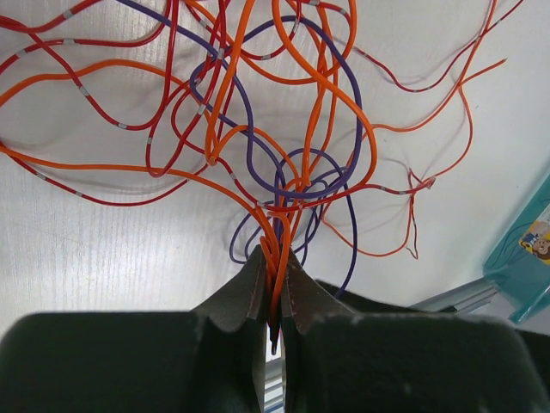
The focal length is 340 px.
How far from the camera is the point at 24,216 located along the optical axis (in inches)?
5.14

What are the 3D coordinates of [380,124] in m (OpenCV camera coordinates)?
(0.065, -0.055, 0.212)

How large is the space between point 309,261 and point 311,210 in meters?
0.052

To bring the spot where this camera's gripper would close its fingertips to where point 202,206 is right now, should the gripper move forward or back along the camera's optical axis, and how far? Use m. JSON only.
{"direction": "forward", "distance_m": 0.025}

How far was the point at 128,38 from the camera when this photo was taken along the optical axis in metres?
0.117

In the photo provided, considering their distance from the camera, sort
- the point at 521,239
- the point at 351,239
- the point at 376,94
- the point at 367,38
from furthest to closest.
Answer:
the point at 521,239
the point at 351,239
the point at 376,94
the point at 367,38

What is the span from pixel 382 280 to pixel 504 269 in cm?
27.4

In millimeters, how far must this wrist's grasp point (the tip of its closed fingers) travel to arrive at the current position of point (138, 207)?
65

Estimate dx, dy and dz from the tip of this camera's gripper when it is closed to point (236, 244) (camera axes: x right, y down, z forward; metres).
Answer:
(-0.023, 0.003, 0.054)

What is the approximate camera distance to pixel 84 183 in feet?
0.447

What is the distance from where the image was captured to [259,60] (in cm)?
14.7

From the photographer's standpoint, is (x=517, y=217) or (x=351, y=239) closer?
(x=351, y=239)

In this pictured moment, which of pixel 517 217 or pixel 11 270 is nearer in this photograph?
pixel 11 270

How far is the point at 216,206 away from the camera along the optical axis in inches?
7.06

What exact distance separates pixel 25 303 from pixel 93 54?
4.48 inches

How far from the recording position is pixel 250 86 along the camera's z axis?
15.1 centimetres

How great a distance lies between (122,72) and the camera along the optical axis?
0.122 meters

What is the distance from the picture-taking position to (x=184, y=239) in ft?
0.590

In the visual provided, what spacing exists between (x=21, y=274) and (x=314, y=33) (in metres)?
0.165

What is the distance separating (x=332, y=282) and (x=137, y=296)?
16.6 cm

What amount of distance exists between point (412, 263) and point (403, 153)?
167 millimetres

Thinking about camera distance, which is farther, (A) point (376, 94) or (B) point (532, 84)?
(B) point (532, 84)

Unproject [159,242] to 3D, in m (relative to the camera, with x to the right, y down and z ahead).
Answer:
(-0.060, 0.015, 0.172)

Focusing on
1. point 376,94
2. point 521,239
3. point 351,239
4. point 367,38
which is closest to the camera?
point 367,38

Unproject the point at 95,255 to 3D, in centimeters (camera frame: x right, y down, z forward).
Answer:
(-8.5, 2.1, 15.7)

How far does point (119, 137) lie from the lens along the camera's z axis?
0.438 feet

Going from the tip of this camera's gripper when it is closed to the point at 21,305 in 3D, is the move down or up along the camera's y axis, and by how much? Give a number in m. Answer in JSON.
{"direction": "down", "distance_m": 0.025}
